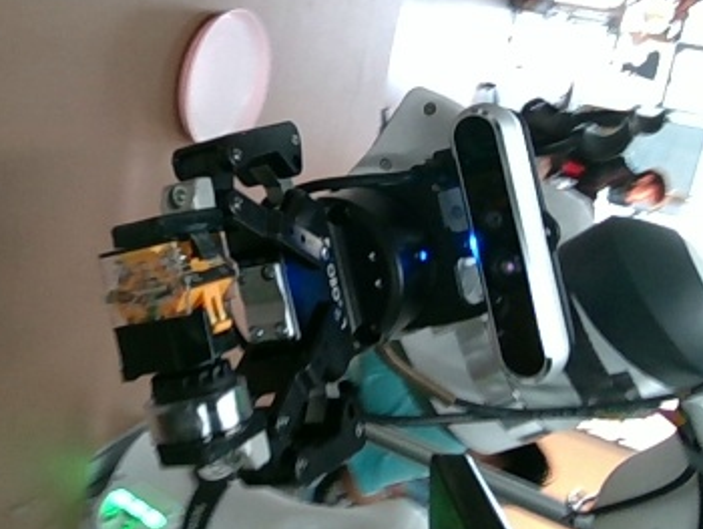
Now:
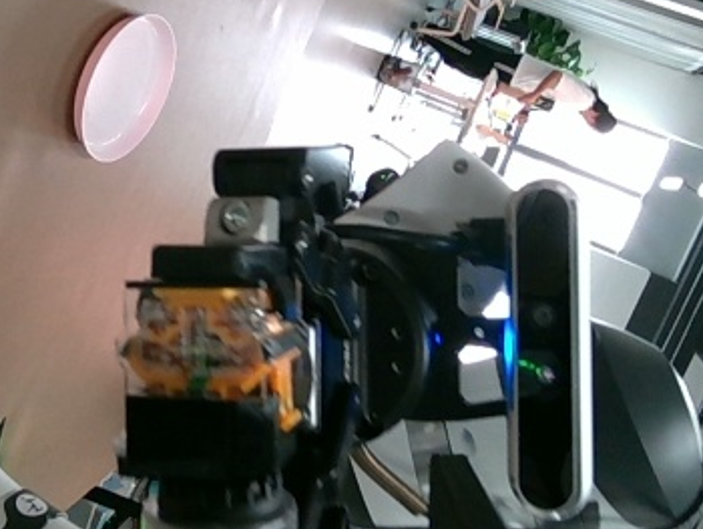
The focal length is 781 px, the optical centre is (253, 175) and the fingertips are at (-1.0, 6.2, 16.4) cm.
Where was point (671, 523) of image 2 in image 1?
out of view
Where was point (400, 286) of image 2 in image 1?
[372, 219]
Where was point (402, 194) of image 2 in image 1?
[390, 141]
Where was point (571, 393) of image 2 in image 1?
[528, 279]
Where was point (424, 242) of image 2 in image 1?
[399, 179]
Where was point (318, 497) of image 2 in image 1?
[296, 386]
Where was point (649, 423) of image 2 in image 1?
[660, 297]
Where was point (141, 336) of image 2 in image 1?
[116, 289]
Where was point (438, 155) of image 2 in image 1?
[412, 102]
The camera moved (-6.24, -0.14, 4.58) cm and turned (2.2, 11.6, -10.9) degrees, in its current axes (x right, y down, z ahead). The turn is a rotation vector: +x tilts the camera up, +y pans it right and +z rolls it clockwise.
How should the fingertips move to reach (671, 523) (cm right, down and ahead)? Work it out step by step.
Match in image 1: out of view, so can't triangulate
Depth ≈ 26.7 cm
Right of the camera ≈ 14.5 cm
Down from the camera ≈ 12.0 cm
Offset = (right, down, depth) − fingertips = (14.5, 12.0, 26.7) − (-1.0, 6.2, 16.4) = (15.5, 5.8, 10.3) cm
Between the fingers? no
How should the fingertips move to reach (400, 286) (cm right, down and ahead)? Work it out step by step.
Match in image 1: (372, 219)
Lens distortion: small
Without the rotation = (372, 219) rotated by (-2.2, -11.6, 10.9) degrees = (201, 255)
Parallax in x = 201 − 400 = -199 px
Pixels from centre = 201 − 253 = -52 px
Depth = (focal length × move right − pixels from centre × move ahead) / parallax = (781 × (-6.24) − (-52) × 4.58) / (-199) = (-4873.44 − (-238.16)) / (-199) = -4635.28 / (-199) = 23.3 cm
Right of the camera = (x − centre x) × depth / focal length = (400 − 253) × 23.3 / 781 = 4.4 cm
Down from the camera = (y − centre y) × depth / focal length = (286 − 175) × 23.3 / 781 = 3.3 cm
Offset = (right, down, depth) − fingertips = (4.4, 3.3, 23.3) − (-1.0, 6.2, 16.4) = (5.4, -2.9, 6.9) cm
Between the fingers? no
